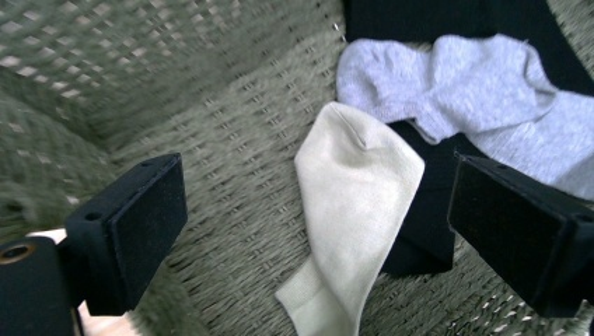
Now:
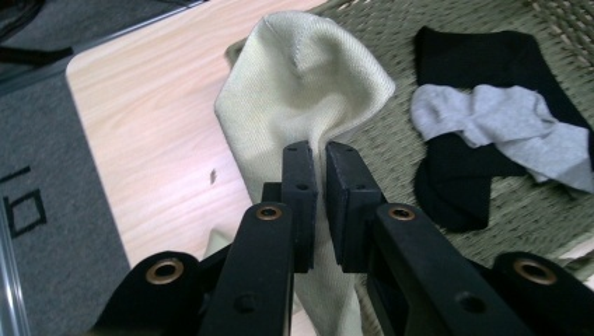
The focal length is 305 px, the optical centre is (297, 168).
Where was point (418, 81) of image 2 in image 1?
[347, 36]
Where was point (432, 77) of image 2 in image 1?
[368, 28]
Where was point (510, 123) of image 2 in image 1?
[489, 101]
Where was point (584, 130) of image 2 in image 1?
[593, 102]
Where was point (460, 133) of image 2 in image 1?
[411, 122]
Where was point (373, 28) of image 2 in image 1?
out of view
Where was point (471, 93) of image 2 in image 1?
[430, 50]
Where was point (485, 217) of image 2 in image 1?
[448, 253]
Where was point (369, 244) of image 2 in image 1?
on the gripper
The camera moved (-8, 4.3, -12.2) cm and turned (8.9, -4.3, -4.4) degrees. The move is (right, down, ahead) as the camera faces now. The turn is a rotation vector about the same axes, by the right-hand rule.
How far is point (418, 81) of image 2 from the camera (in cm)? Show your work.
Same point in image 1: (347, 36)
Lens distortion: small
With the camera's turn undone = (347, 36) rotated by (-8.9, 4.3, 4.4) degrees = (376, 92)
Shift in x = 376 - 418 = -42 px
Pixels from centre = 376 - 297 = 79 px
Depth = (focal length * move right - pixels from centre * move ahead) / shift = (305 * (-8) - 79 * (-12.2)) / (-42) = (-2440 - (-963.8)) / (-42) = -1476.2 / (-42) = 35.1 cm
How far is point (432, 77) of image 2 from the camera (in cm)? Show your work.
Same point in image 1: (368, 28)
Lens distortion: small
With the camera's turn undone = (368, 28) rotated by (-8.9, 4.3, 4.4) degrees = (396, 86)
Shift in x = 396 - 432 = -36 px
Pixels from centre = 396 - 297 = 99 px
Depth = (focal length * move right - pixels from centre * move ahead) / shift = (305 * (-8) - 99 * (-12.2)) / (-36) = (-2440 - (-1207.8)) / (-36) = -1232.2 / (-36) = 34.2 cm
